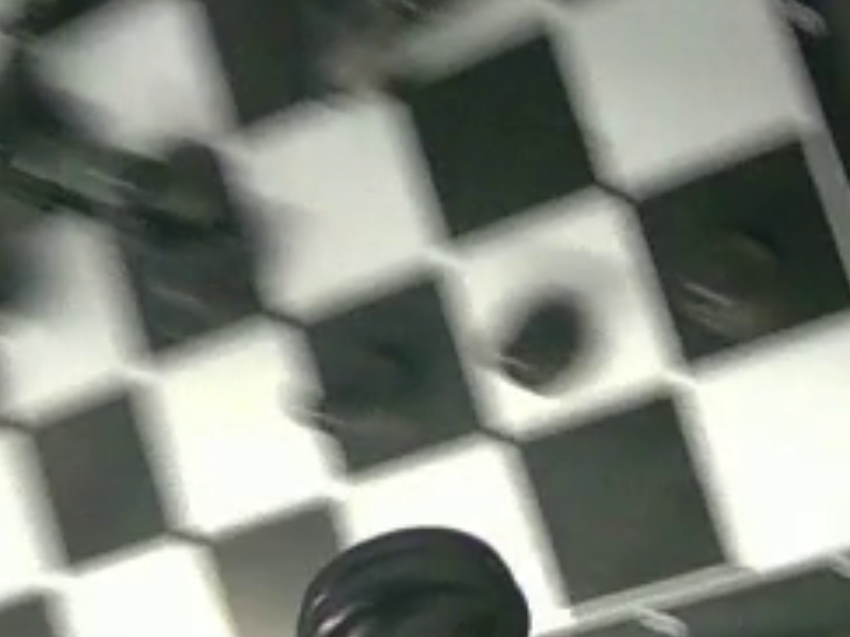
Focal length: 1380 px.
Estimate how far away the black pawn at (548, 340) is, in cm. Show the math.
True span ≈ 1.6 cm
Edges: (509, 380), (581, 308)
Apparent span = √((581 − 509)² + (380 − 308)²) = 102 px
Depth = focal length × true span / apparent span = 1380 × 1.6 / 102 = 21.6 cm
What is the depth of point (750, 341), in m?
0.213
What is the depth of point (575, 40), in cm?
22.2
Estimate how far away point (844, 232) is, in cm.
20.8
